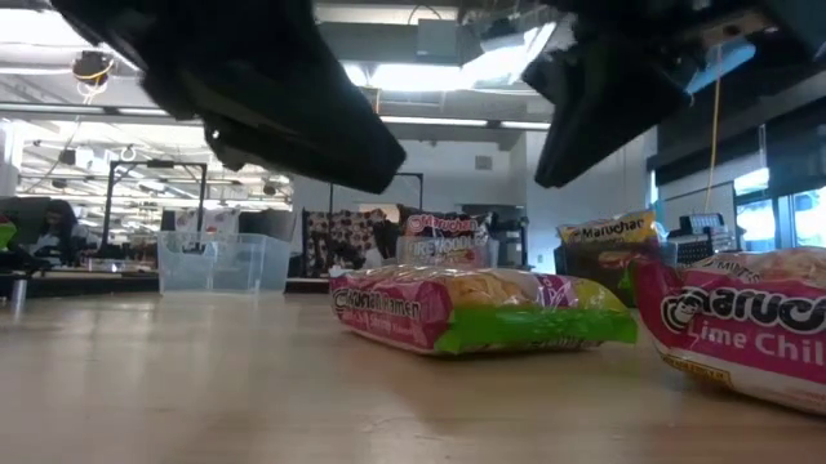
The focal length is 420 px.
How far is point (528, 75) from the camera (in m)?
0.314
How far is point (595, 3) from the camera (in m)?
0.244
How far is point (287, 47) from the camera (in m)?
0.154
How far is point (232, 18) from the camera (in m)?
0.129
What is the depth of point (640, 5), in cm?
21.8
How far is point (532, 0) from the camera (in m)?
0.257
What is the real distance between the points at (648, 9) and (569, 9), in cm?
5.0
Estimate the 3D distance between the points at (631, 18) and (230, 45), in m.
0.210
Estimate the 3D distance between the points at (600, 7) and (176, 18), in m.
0.236
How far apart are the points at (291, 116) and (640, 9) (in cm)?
19.3
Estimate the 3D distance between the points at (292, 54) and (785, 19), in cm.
18.7
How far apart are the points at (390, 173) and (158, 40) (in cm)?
9.4
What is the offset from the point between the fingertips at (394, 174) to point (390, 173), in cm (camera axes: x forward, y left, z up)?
-1.7, 0.1, -0.2
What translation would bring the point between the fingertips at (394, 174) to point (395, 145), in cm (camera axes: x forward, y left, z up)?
-1.7, -0.1, 0.9
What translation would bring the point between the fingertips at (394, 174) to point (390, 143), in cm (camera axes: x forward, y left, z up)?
-1.8, 0.1, 1.0
